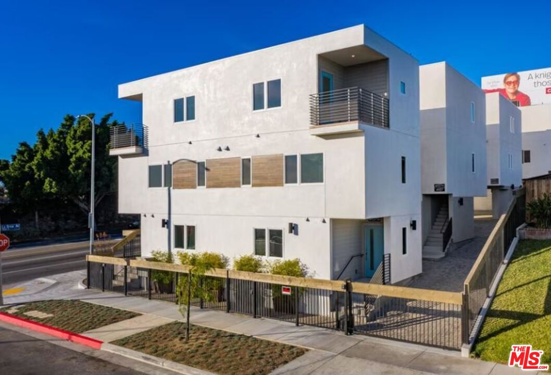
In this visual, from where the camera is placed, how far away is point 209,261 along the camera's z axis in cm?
1955

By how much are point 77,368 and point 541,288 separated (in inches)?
523

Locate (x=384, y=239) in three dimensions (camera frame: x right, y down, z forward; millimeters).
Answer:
(4359, 2091, 17703)

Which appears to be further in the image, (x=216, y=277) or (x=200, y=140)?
(x=200, y=140)

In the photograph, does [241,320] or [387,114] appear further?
[387,114]

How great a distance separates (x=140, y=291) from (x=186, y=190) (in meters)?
5.15

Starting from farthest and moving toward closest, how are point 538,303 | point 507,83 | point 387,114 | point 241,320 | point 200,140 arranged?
1. point 507,83
2. point 200,140
3. point 387,114
4. point 241,320
5. point 538,303

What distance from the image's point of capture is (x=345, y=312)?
1280cm

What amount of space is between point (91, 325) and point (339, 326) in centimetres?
807

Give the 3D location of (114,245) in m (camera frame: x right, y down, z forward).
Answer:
(-9.90, 3.57, 27.22)

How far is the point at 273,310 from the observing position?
15836 mm

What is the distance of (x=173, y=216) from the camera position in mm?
22047

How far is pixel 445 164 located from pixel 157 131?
1530 cm

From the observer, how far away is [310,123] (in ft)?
56.7

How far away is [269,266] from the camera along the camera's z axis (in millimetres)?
18000

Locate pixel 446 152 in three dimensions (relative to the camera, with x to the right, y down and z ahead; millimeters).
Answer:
(9106, -1877, 23656)

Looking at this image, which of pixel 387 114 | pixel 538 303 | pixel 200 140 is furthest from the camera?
pixel 200 140

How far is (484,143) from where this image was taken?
97.7ft

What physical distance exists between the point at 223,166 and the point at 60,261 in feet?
57.5

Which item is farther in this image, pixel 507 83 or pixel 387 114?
pixel 507 83

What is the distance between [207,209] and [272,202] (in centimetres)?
380

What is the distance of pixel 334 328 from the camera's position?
13562 mm

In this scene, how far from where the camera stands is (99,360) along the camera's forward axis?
11758 millimetres
